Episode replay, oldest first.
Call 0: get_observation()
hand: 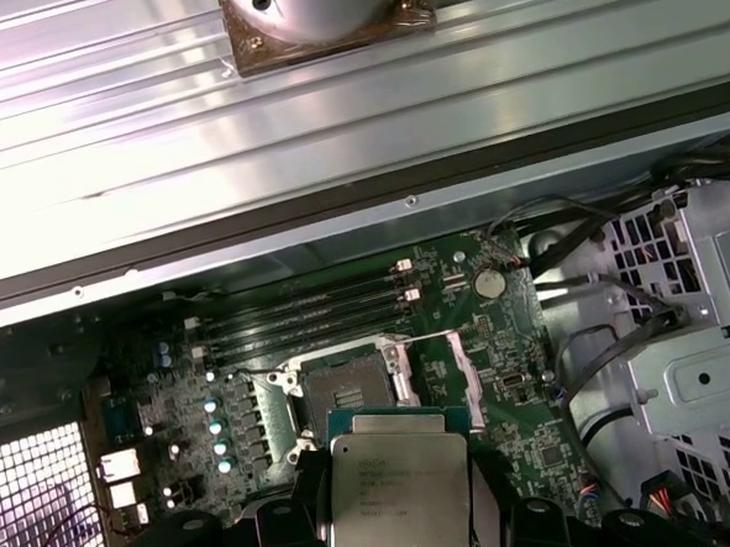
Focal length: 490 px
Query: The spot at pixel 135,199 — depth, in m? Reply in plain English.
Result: I'd say 0.378 metres.
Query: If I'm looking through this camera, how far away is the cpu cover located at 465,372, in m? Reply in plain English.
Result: About 0.331 metres from the camera.
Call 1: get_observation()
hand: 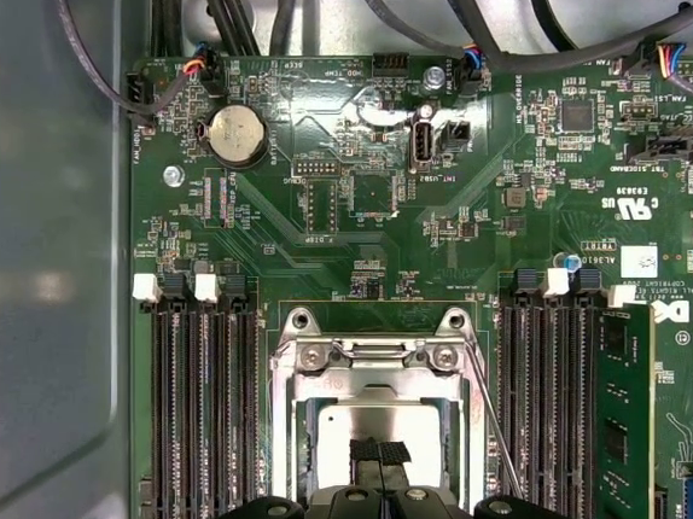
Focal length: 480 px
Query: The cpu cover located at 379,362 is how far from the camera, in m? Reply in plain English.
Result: Close to 0.165 metres.
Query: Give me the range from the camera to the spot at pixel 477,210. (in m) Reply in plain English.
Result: Around 0.173 metres.
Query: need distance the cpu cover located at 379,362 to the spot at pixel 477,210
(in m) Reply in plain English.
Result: My estimate is 0.065 metres.
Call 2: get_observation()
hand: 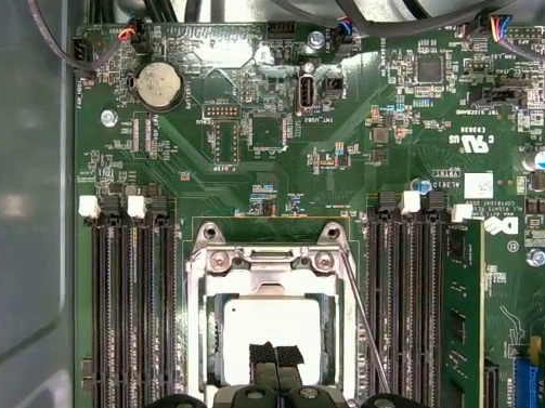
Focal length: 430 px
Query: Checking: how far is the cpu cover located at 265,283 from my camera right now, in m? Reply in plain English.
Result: The camera is 0.189 metres from the cpu cover located at 265,283.
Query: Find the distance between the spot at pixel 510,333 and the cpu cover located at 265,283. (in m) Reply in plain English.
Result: Looks like 0.115 metres.
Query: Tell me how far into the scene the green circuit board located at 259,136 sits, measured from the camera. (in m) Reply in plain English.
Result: 0.195 metres, roughly.
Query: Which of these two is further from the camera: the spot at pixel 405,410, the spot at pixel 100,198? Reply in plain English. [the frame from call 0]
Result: The more distant is the spot at pixel 100,198.
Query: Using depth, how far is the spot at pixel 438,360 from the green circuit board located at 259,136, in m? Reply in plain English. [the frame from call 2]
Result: About 0.128 metres.
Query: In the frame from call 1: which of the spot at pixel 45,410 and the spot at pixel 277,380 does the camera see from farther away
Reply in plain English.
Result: The spot at pixel 277,380 is further.
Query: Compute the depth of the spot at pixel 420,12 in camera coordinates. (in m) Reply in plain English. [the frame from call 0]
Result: About 0.374 metres from the camera.
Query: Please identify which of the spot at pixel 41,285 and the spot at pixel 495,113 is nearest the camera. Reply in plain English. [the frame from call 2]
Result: The spot at pixel 41,285 is nearer.
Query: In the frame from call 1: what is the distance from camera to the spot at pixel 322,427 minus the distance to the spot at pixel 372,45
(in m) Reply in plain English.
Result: Just about -0.028 metres.
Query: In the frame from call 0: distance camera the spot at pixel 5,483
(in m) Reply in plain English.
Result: Depth: 0.238 metres.
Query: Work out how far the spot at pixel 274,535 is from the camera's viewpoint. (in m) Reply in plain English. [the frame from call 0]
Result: About 0.095 metres.
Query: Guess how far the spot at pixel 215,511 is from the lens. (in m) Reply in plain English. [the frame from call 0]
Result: Roughly 0.329 metres.
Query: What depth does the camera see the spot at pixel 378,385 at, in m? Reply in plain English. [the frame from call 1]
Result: Approximately 0.165 metres.
